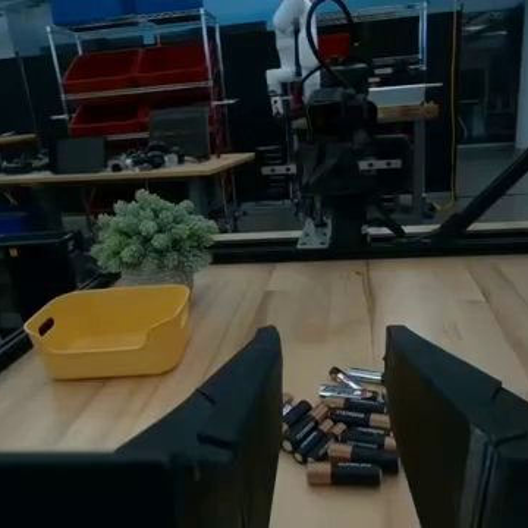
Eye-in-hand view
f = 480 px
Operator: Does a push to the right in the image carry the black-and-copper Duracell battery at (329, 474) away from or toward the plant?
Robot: away from
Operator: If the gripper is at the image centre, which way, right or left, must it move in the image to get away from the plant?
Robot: right
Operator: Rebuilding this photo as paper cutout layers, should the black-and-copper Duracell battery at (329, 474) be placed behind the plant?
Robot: no
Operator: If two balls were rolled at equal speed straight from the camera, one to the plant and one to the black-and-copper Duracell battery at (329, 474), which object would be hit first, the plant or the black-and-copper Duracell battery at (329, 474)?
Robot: the black-and-copper Duracell battery
